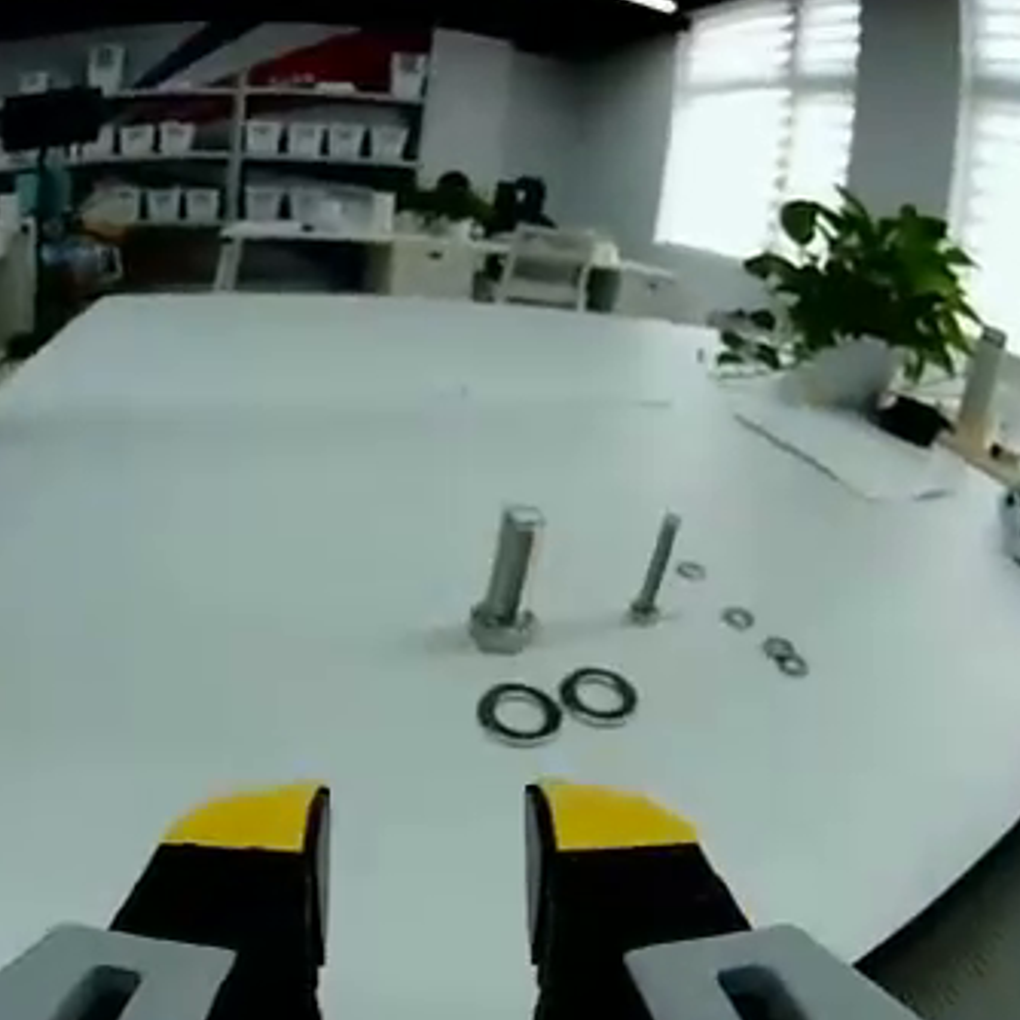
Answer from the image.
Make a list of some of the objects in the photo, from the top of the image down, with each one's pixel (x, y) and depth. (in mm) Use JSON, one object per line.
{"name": "white storage bin", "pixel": [105, 68], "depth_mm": 3932}
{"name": "white storage bin", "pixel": [407, 71], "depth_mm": 4472}
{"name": "white storage bin", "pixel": [264, 135], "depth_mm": 4369}
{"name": "white storage bin", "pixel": [343, 138], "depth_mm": 4510}
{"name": "white storage bin", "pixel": [303, 138], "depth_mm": 4443}
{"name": "white storage bin", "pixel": [389, 142], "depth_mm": 4600}
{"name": "white storage bin", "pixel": [163, 206], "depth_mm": 4363}
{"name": "white storage bin", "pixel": [200, 206], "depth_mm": 4442}
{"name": "green potted plant", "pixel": [865, 297], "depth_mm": 789}
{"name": "silver metal bolt", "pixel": [499, 624], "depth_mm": 295}
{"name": "small metal nut", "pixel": [493, 636], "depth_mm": 295}

